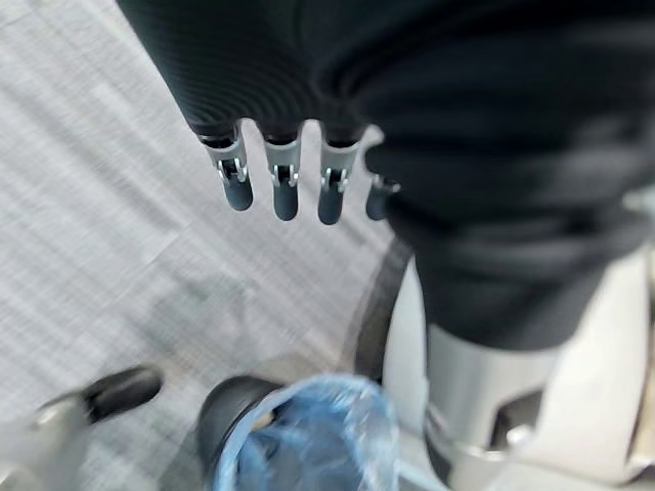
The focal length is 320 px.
Pick the farther one: the surface at 440,215 or the surface at 256,258.

the surface at 256,258

Pick the farther one: the surface at 56,337 or the surface at 493,314.

the surface at 56,337

Pick the farther one: the surface at 129,194 or the surface at 454,297.

the surface at 129,194

What is the depth value of the surface at 622,297?

45.0 centimetres

What's the length of the vector from the surface at 440,215 to the surface at 493,314?

2.1 centimetres

